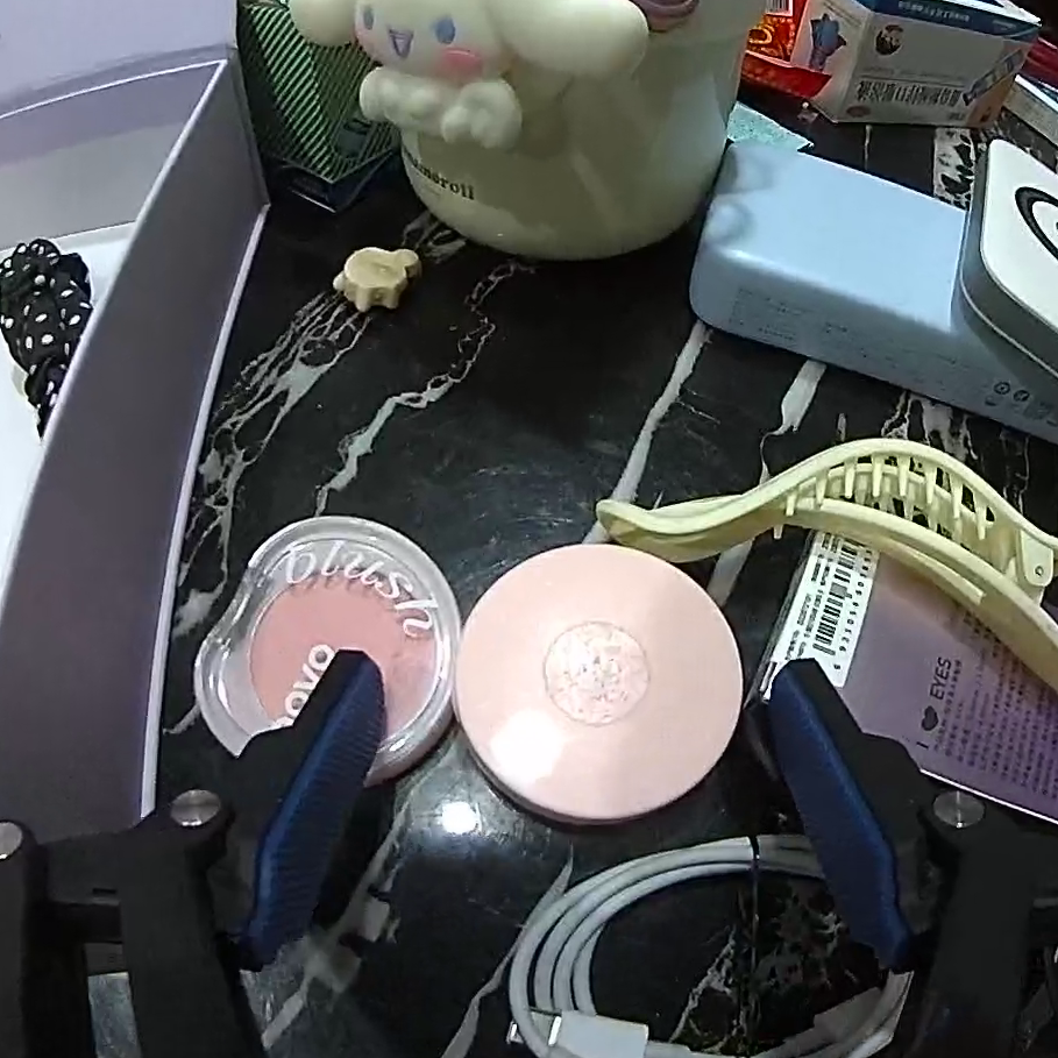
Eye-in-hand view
Pick the farther one: the pink compact or the open lilac box.
Answer: open lilac box
I'd like to know the distance between the pink compact near (601, 681) and the black marble table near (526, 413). I need it in mm.
Answer: 77
distance from camera to the black marble table, in mm?
Answer: 174
Quick one: is the pink compact under 21 millimetres wide? (Y/N)
Answer: N
